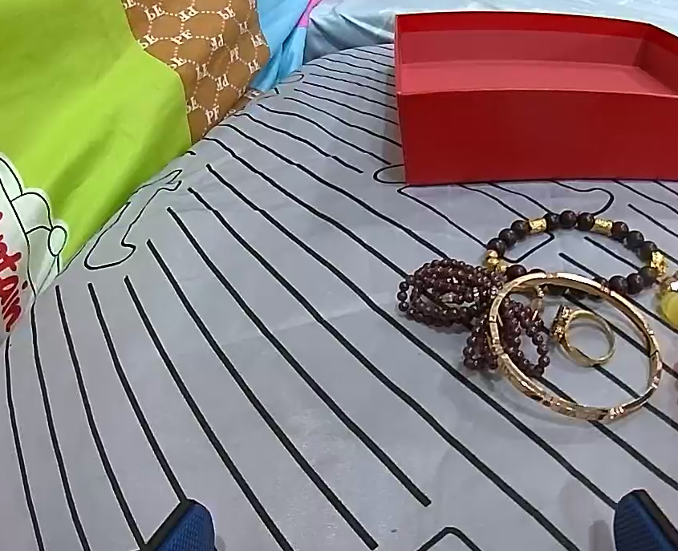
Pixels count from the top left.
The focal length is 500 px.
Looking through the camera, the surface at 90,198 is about 0.287 m away.
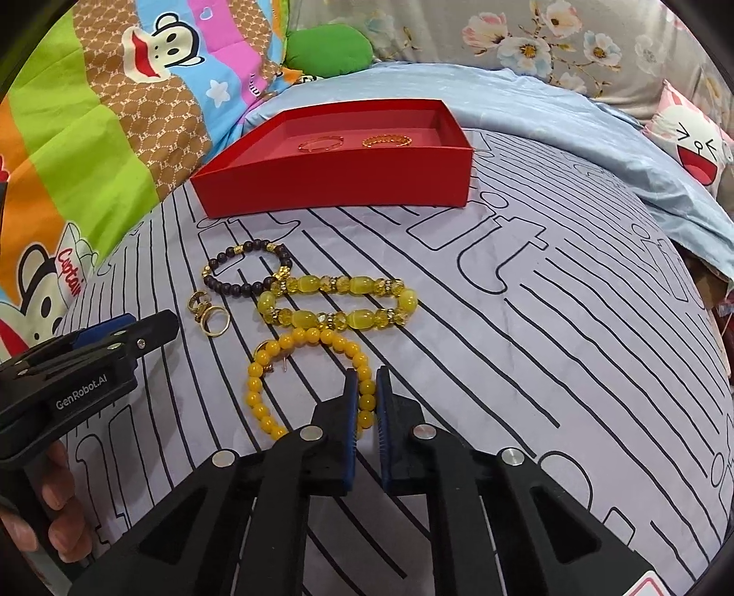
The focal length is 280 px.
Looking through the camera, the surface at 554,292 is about 0.147 m away.
